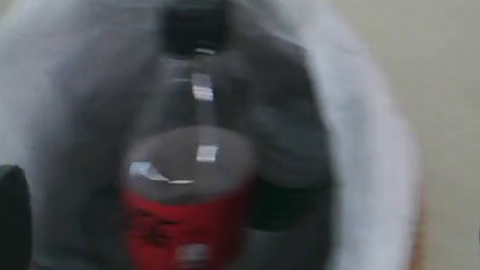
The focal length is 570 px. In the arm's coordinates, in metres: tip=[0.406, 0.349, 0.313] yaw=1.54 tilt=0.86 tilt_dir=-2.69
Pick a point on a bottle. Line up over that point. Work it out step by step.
Bottle: at (185, 190)
Going straight down, the gripper lands at: (357, 231)
Gap right in the image ~ -0.094 m
Gap up in the image ~ 0.022 m
Image right, in the arm's axes = (cos(yaw), sin(yaw)) = (cos(1.54), sin(1.54)) = (0.031, 1.000)
Image up, in the arm's axes = (-sin(yaw), cos(yaw)) = (-1.000, 0.031)
Move = gap right * image right + gap up * image up = -0.094 * (0.031, 1.000) + 0.022 * (-1.000, 0.031) = (-0.025, -0.093) m
Target = tip + move = (0.406, 0.349) + (-0.025, -0.093) = (0.381, 0.256) m
Length of the move = sqrt((-0.025)**2 + (-0.093)**2) = 0.096 m
Already lined up (within 0.02 m)? 0.096 >= 0.02, so no
